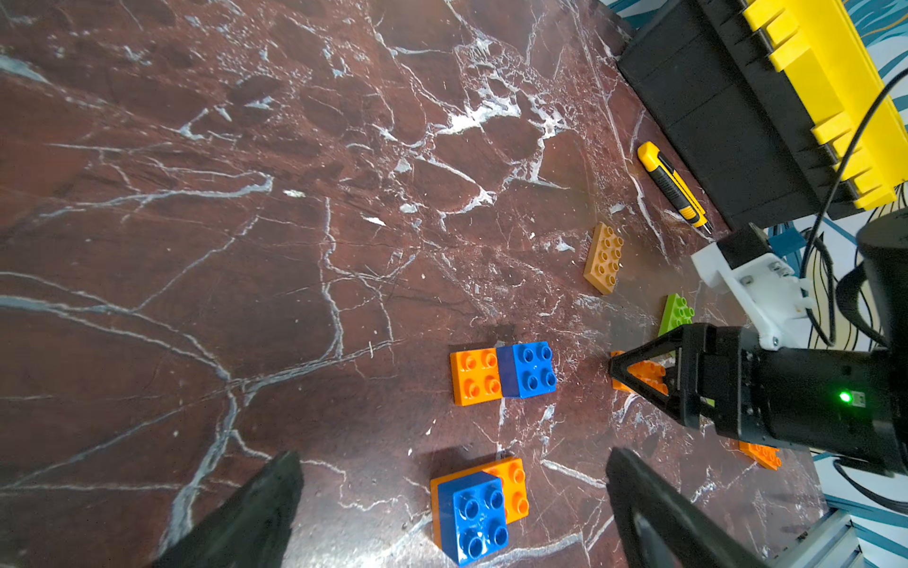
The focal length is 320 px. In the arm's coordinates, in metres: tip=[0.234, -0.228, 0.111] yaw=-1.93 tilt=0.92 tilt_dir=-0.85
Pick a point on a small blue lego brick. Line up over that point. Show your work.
Small blue lego brick: at (471, 498)
Spot straight below the gripper: (358, 431)
Gap right in the image ≈ 0.053 m
Gap up in the image ≈ -0.031 m
Image right, in the arm's axes = (cos(yaw), sin(yaw)) = (cos(-1.93), sin(-1.93)) = (-0.352, -0.936)
Image up, in the arm's axes = (-sin(yaw), cos(yaw)) = (0.936, -0.352)
Move = gap right × image right + gap up × image up = 0.053 × (-0.352, -0.936) + (-0.031) × (0.936, -0.352) = (-0.048, -0.039) m
Goal = tip + move = (0.234, -0.228) + (-0.048, -0.039) = (0.186, -0.267) m
Distance to move = √((-0.048)² + (-0.039)²) = 0.062 m
Lined up already (within 0.02 m)? 0.062 ≥ 0.02, so no
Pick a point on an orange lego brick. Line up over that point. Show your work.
Orange lego brick: at (474, 365)
Spot straight below the gripper: (358, 431)
Gap right in the image ≈ 0.068 m
Gap up in the image ≈ 0.034 m
Image right, in the arm's axes = (cos(yaw), sin(yaw)) = (cos(-1.93), sin(-1.93)) = (-0.352, -0.936)
Image up, in the arm's axes = (-sin(yaw), cos(yaw)) = (0.936, -0.352)
Move = gap right × image right + gap up × image up = 0.068 × (-0.352, -0.936) + 0.034 × (0.936, -0.352) = (0.008, -0.076) m
Goal = tip + move = (0.234, -0.228) + (0.008, -0.076) = (0.242, -0.304) m
Distance to move = √(0.008² + (-0.076)²) = 0.076 m
Lined up already (within 0.02 m)? 0.076 ≥ 0.02, so no
